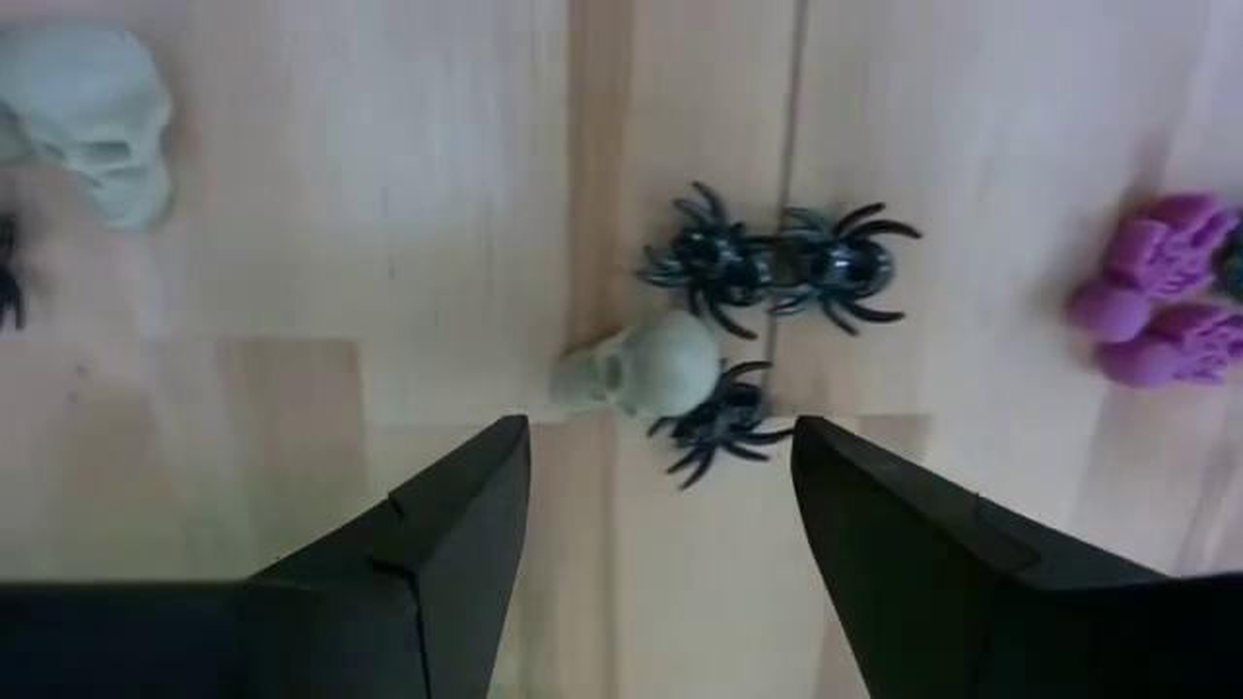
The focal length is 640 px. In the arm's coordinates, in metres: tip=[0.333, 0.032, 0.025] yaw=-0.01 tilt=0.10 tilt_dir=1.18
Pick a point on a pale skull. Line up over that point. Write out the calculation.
Pale skull: pixel (645, 375)
Spot straight below the gripper: (668, 417)
Offset right in the picture ≈ -0.005 m
Offset up in the picture ≈ 0.009 m
Picture right, in the arm's axes = (cos(yaw), sin(yaw)) = (cos(-0.01), sin(-0.01)) = (1.000, -0.010)
Picture up, in the arm's axes = (-sin(yaw), cos(yaw)) = (0.010, 1.000)
Move = offset right × picture right + offset up × picture up = -0.005 × (1.000, -0.010) + 0.009 × (0.010, 1.000) = (-0.005, 0.009) m
New position = tip + move = (0.333, 0.032) + (-0.005, 0.009) = (0.328, 0.041) m
Length of the move = √((-0.005)² + 0.009²) = 0.010 m
Lined up already (within 0.02 m)? 0.010 < 0.02, so yes
